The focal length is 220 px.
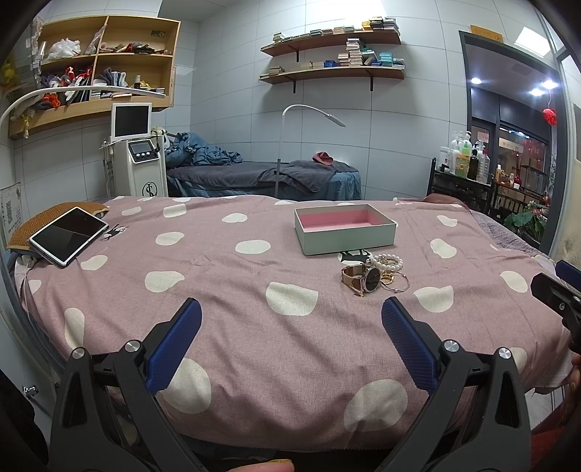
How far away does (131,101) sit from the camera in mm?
1135

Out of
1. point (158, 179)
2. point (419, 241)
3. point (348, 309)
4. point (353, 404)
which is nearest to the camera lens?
point (353, 404)

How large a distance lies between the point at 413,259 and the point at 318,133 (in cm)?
157.8

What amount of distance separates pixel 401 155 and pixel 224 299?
5.151 feet

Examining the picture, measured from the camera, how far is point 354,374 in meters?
0.179

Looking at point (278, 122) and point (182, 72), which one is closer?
point (278, 122)

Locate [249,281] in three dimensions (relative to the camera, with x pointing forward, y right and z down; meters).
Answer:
(0.316, -0.059, 0.069)

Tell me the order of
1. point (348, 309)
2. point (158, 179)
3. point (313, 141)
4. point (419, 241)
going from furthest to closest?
1. point (313, 141)
2. point (158, 179)
3. point (419, 241)
4. point (348, 309)

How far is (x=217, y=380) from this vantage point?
180mm

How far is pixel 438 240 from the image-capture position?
0.421m

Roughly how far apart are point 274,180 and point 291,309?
97.6cm

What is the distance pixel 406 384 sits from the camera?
0.157 meters

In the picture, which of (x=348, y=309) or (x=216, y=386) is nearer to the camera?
(x=216, y=386)

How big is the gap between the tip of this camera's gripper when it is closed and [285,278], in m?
0.212

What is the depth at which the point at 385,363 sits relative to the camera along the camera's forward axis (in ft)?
0.600

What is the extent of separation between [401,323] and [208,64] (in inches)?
123.07

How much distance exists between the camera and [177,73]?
2.091m

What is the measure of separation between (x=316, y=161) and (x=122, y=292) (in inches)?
44.99

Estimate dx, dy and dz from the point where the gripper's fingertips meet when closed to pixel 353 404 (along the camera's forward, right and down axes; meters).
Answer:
(0.026, 0.059, 0.123)

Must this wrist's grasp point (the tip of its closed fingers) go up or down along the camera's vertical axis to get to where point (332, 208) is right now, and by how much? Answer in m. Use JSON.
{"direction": "up", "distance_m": 0.101}

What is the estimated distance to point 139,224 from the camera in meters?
0.523

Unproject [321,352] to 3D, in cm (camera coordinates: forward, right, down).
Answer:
(20.9, 3.3, 12.3)

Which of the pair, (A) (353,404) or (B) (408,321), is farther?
(A) (353,404)

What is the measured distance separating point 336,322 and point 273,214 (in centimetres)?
42.4

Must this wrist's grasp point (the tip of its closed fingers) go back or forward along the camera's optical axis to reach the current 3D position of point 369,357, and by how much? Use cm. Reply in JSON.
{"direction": "forward", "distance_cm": 6.3}

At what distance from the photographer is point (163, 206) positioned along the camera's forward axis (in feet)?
2.132

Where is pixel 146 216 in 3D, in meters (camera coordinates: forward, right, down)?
(0.560, -0.425, -0.054)
